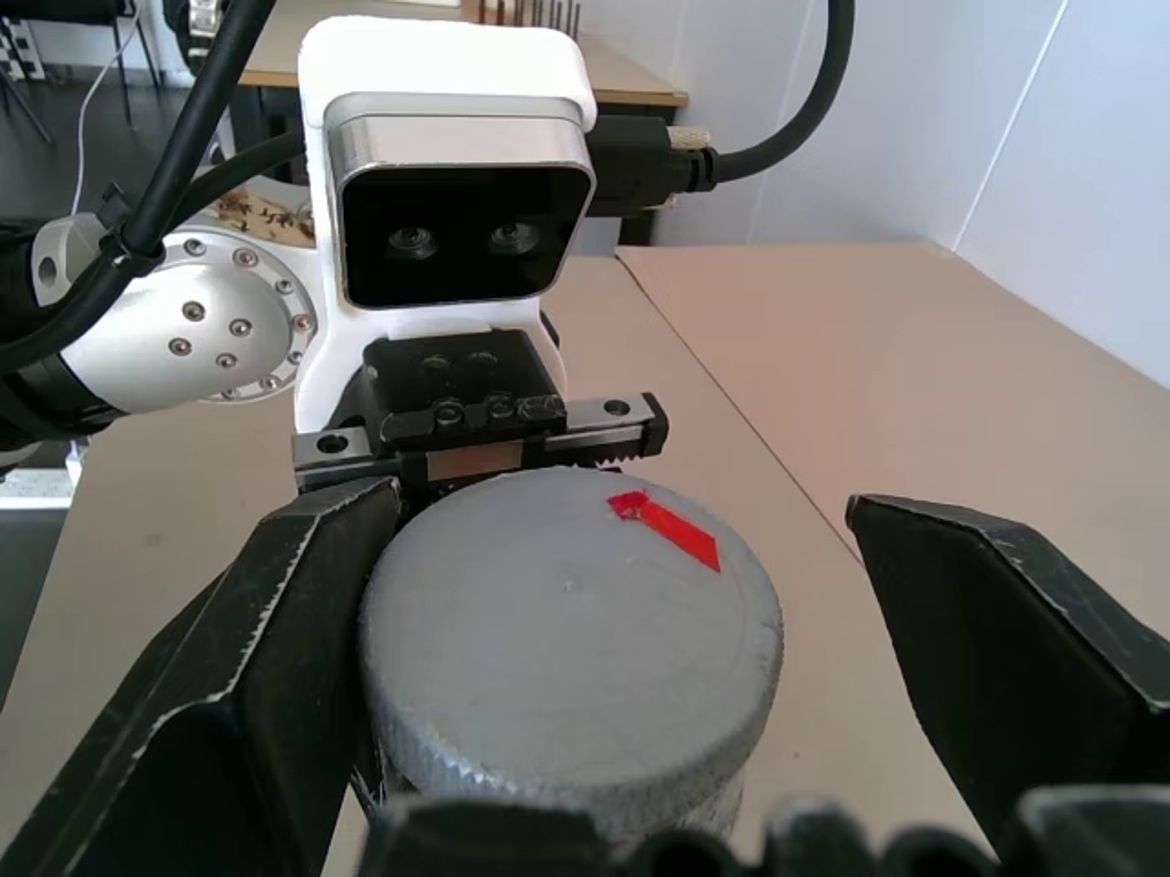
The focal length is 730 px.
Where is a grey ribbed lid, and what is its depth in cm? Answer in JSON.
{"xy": [558, 658], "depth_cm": 7.6}
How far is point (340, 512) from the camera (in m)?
0.079
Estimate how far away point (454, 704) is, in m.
0.071
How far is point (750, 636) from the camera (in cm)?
7.9
